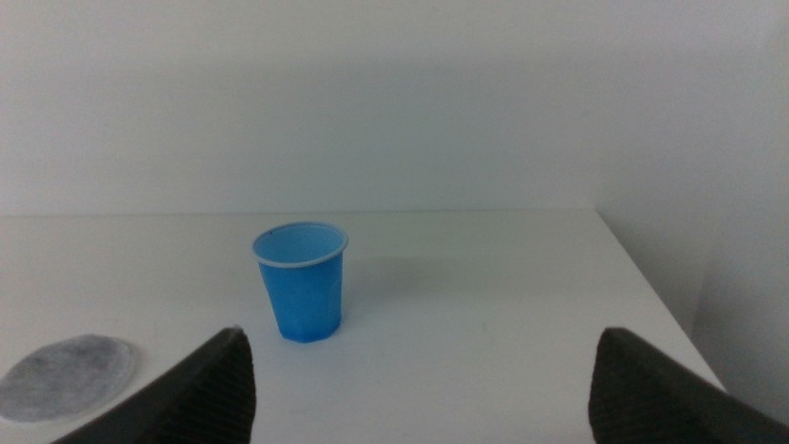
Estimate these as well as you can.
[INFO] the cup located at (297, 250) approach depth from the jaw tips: 31 cm
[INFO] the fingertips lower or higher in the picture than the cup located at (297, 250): Lower
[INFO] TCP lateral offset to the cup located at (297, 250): Left by 8 cm
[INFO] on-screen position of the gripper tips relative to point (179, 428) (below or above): Above
